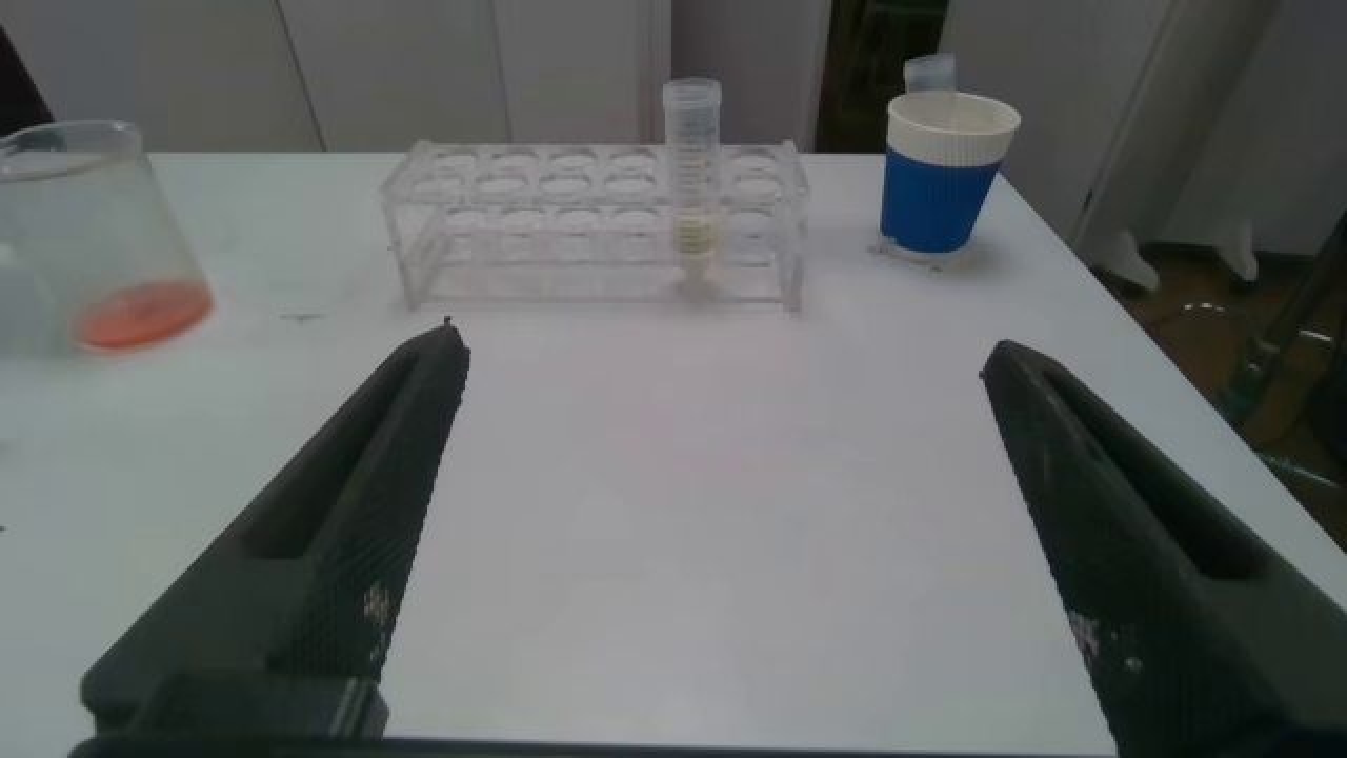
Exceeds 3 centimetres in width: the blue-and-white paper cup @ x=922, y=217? yes
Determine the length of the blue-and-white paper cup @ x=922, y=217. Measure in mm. 101
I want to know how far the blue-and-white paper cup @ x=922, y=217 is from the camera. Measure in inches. 17
